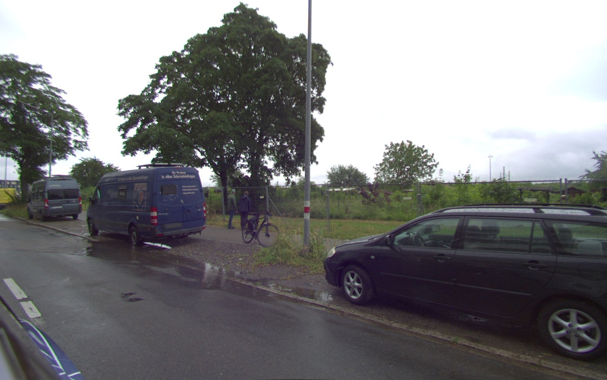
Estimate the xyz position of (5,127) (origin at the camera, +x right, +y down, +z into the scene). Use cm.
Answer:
(-2540, -517, 2731)

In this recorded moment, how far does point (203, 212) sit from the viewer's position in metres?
11.1

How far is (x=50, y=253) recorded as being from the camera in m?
9.14

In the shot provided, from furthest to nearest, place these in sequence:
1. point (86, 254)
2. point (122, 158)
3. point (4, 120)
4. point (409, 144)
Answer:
1. point (409, 144)
2. point (4, 120)
3. point (122, 158)
4. point (86, 254)

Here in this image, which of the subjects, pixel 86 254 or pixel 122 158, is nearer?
pixel 86 254

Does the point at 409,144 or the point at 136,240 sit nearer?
the point at 136,240

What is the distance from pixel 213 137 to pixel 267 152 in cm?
772

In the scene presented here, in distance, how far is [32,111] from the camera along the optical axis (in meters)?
26.4

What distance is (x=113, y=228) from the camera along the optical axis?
38.0 feet

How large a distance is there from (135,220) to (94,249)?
1728 mm

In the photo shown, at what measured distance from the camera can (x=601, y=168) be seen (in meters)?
55.6

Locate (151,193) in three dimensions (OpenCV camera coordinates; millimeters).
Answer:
(-4599, 128, 9863)

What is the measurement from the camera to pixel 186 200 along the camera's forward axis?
10.6 meters

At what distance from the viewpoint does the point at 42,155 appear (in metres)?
31.2

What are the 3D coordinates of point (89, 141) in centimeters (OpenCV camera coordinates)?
(-2086, -458, 3146)

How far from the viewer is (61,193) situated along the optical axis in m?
20.9

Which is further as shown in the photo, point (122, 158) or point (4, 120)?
point (4, 120)

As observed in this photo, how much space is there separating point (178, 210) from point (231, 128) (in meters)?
13.5

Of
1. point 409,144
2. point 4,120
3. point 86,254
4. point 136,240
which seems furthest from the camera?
point 409,144

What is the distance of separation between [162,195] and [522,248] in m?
9.47

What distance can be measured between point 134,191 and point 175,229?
6.57 ft

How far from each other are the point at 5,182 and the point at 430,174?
73.8 meters

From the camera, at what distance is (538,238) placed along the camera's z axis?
4.54m
